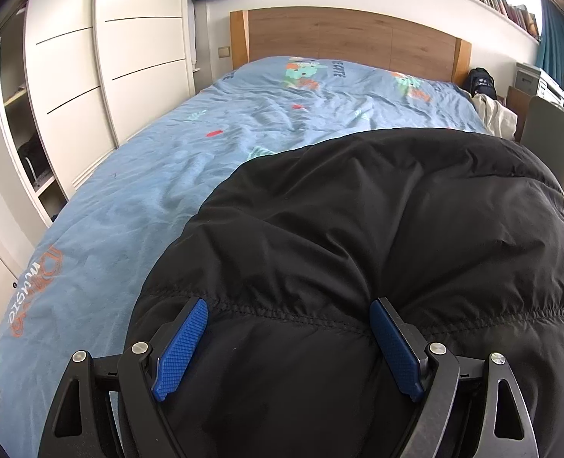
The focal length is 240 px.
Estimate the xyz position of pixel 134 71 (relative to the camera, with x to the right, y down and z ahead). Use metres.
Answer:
(-0.728, -0.770, 0.775)

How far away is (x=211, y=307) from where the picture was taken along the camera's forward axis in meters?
0.121

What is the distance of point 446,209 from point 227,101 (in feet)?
2.907

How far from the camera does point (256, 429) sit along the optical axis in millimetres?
76

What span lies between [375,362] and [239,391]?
0.221 ft

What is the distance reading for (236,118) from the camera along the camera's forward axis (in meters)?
0.614

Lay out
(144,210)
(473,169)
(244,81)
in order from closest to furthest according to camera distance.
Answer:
(473,169) → (144,210) → (244,81)

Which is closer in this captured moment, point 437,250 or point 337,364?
point 337,364

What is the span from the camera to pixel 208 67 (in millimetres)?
1406

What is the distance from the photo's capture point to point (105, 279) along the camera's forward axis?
226 mm

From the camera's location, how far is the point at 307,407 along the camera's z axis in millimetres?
81

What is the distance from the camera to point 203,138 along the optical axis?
51.3 centimetres

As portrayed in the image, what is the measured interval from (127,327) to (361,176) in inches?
10.01

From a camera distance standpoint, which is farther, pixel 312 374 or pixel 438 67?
pixel 438 67

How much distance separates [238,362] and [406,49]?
1.730m

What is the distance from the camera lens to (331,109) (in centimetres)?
66.1

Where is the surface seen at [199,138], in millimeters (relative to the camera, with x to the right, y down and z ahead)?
(-200, -219, 514)

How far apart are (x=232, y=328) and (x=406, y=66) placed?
169.2 cm

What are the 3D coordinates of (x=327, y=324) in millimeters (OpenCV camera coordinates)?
(24, 50, 113)

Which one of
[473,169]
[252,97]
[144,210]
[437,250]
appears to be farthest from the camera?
[252,97]

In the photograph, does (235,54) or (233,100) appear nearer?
(233,100)

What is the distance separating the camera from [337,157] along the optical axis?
17.3 centimetres

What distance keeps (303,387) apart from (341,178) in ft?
0.449
